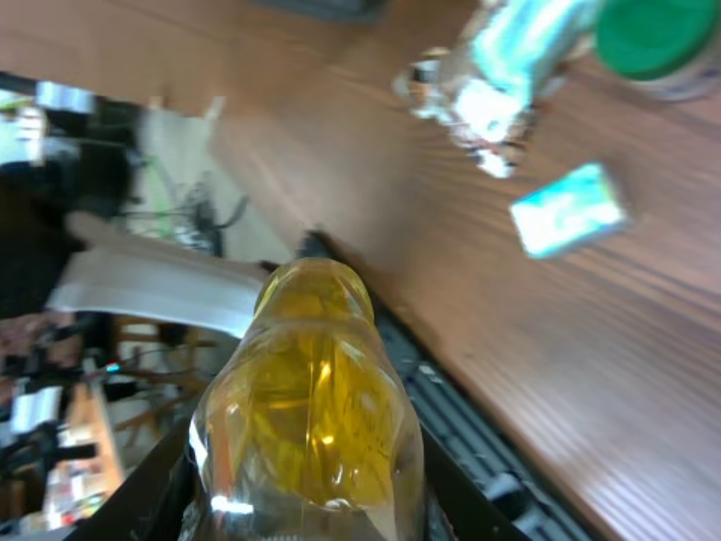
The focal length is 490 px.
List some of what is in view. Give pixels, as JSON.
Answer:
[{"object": "bottle", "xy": [307, 397]}]

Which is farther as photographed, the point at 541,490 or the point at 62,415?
the point at 62,415

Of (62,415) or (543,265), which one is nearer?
(543,265)

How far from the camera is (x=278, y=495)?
0.254 ft

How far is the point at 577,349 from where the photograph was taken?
0.418 meters

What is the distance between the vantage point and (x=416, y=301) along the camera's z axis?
21.37 inches

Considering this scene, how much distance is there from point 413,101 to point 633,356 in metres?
0.300

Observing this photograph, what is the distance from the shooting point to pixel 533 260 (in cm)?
44.7

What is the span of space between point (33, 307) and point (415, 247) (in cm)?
37.1

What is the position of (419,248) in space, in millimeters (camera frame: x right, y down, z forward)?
(64, -24, 543)

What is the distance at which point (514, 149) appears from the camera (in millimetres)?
453

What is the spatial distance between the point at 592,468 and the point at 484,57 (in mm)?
346

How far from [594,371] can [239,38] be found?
77.6cm

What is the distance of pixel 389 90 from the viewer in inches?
22.80

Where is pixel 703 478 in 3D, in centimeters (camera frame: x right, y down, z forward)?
(23.4, 14.2, 35.5)

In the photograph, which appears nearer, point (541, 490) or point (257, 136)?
point (541, 490)

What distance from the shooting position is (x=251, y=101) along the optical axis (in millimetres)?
813

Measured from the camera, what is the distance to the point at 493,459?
452 millimetres
